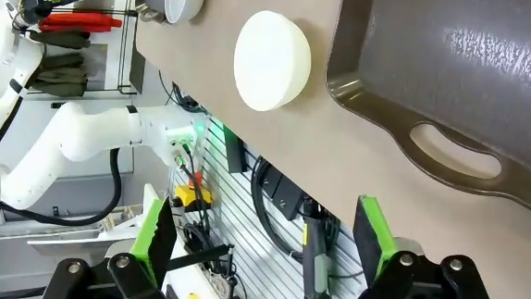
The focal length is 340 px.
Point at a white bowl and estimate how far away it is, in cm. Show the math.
Position in the image: (272, 61)
Opposite edges: (272, 11), (272, 109)
Size in pixels = 109 - 11 = 98 px
True size ~ 10.8 cm
Distance = focal length * true size / size in pixels = 340 * 10.8 / 98 = 37.5 cm
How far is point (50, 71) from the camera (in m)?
3.362
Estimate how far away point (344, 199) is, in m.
0.347
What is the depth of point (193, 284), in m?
0.920
